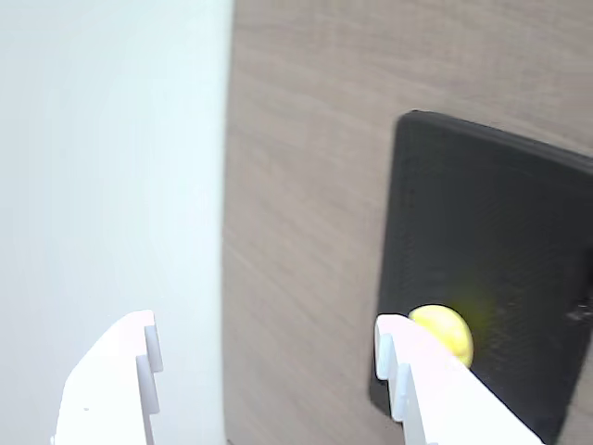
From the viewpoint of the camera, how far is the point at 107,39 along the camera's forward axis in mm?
322

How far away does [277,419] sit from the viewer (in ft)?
1.28

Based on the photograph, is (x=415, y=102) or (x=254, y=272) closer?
(x=415, y=102)

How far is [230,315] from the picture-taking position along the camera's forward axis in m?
0.42

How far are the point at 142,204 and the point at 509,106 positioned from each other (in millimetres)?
286

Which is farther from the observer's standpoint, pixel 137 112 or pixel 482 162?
pixel 137 112

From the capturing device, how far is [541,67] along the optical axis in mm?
179

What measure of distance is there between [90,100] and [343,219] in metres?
0.21

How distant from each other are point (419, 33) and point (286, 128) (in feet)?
0.40

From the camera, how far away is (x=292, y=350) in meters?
0.35

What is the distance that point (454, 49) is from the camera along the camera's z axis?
0.21m

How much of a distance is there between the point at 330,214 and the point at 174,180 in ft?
0.49

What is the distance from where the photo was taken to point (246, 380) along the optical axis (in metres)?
0.42

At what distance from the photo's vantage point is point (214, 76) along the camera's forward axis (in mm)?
372

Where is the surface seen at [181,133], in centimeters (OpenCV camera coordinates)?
(-11.7, -6.7, 37.3)

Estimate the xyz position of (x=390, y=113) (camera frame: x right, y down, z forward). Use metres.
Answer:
(0.028, -0.053, 0.249)

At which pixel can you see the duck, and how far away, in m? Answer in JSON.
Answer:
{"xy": [449, 332], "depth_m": 0.217}

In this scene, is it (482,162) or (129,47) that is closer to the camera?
(482,162)

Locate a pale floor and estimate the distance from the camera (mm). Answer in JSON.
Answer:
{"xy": [102, 168], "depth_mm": 348}
